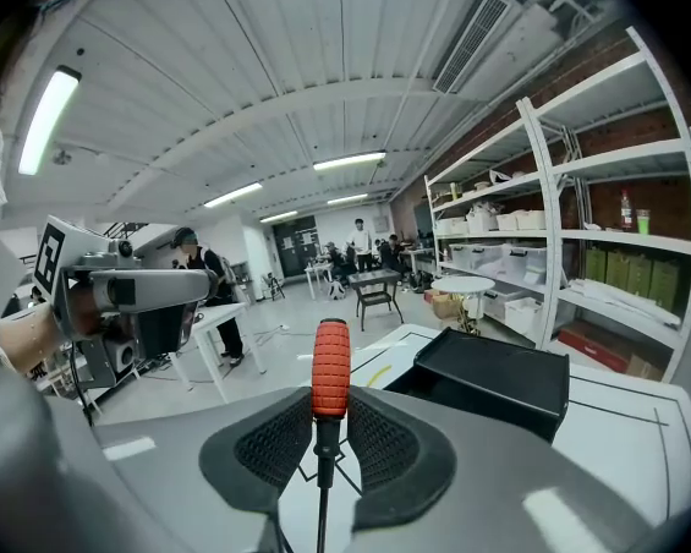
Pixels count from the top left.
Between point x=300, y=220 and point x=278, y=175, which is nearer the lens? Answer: point x=278, y=175
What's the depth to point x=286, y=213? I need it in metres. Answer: 5.33 meters
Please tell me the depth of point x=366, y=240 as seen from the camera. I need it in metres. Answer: 4.25 meters
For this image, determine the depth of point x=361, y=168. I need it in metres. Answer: 4.23 meters
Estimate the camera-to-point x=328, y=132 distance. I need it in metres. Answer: 2.59 meters
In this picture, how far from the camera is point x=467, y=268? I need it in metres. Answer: 2.10 meters
